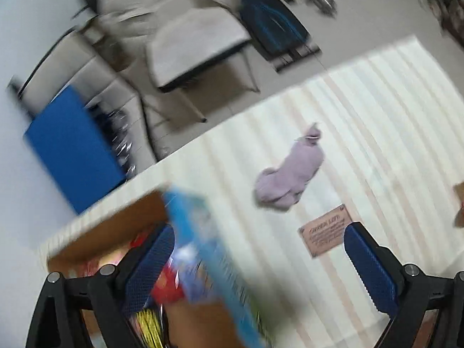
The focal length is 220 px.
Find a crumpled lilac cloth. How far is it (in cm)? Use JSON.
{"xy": [290, 177], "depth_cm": 28.3}
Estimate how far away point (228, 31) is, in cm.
76.7
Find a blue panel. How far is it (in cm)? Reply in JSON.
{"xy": [75, 147], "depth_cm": 58.8}
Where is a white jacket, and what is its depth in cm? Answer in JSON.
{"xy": [171, 0], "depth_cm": 77.1}
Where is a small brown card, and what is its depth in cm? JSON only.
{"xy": [328, 234], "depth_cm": 25.7}
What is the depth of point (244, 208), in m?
0.283
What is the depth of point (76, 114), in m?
0.564
